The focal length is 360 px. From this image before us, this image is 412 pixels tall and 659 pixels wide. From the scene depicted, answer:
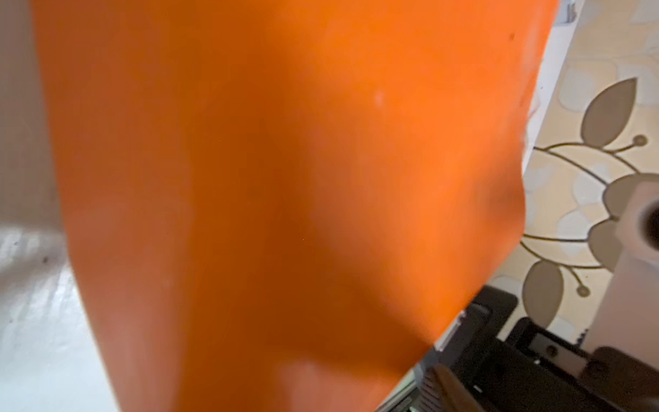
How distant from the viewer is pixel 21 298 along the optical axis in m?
0.099

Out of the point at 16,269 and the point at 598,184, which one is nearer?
the point at 16,269

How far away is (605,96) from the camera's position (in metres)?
0.587

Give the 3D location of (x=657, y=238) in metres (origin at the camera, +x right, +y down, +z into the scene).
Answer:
(0.161, 0.014, 0.185)

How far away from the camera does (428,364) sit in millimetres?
197

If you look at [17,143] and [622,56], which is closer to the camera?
[17,143]

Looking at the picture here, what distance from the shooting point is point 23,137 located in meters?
0.086

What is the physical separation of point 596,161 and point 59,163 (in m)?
0.709

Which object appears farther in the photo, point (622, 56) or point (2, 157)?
point (622, 56)

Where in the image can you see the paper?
(275, 138)

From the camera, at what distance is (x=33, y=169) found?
9.0 centimetres

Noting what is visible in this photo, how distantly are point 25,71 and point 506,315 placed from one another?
23.0 centimetres

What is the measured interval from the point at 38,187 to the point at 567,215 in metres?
0.700

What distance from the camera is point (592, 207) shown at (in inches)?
23.36

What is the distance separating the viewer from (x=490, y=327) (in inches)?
8.02

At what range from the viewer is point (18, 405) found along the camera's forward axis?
0.355ft

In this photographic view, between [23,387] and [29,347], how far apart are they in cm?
1.3

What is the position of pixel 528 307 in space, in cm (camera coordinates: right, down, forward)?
(33.7, 15.9, 64.0)
